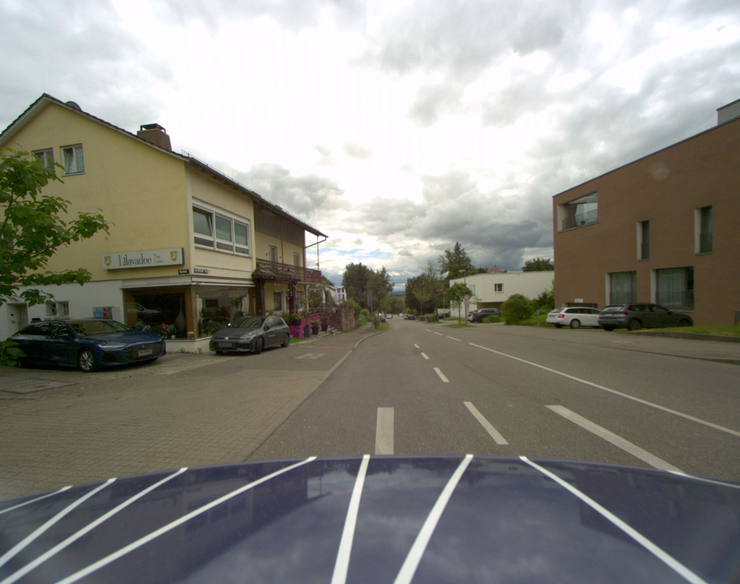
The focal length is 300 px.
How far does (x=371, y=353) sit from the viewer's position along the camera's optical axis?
12277mm

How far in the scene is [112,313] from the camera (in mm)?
11494

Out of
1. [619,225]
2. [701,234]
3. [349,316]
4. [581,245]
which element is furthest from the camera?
[349,316]

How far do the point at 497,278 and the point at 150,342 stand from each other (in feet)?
162

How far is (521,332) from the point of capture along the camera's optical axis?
784 inches

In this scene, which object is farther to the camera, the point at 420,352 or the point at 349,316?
the point at 349,316

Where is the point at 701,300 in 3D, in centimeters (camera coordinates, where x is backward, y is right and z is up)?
(-1719, 1848, -49)

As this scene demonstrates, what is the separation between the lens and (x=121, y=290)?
38.1 ft

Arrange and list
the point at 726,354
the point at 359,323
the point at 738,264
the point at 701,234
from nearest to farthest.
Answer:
the point at 726,354
the point at 738,264
the point at 701,234
the point at 359,323

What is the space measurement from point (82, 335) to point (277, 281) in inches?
335

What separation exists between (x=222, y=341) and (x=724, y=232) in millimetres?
24822

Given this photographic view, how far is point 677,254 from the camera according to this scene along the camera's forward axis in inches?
722

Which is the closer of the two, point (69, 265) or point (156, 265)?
point (156, 265)

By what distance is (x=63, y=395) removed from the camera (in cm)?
612

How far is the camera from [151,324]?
49.0 feet

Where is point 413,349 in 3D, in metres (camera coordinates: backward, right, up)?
(-12.68, 1.78, -2.42)

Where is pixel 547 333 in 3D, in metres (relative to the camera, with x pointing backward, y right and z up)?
(-18.35, 10.60, -2.53)

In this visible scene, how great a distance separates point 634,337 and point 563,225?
52.0ft

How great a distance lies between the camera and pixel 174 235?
439 inches

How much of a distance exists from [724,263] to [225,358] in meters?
24.8

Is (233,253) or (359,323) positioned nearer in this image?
(233,253)

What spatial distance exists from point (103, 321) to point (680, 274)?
29993 millimetres

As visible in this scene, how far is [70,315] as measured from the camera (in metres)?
12.1
